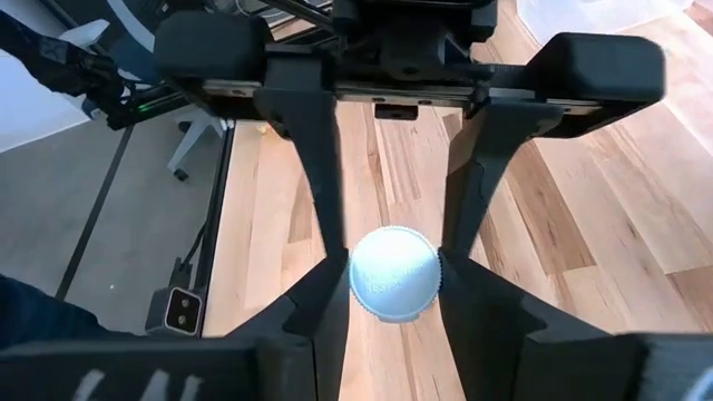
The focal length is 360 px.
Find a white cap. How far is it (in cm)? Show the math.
Pixel: (394, 263)
Endpoints: (361, 239), (428, 306)
Apparent size = sqrt((428 - 361)^2 + (306 - 239)^2) = 95 px
True size ≈ 2.6 cm
Depth = focal length * true size / apparent size = 360 * 2.6 / 95 = 9.9 cm
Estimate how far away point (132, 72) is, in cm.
140.1
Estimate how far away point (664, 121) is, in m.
0.364
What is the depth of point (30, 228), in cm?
205.9
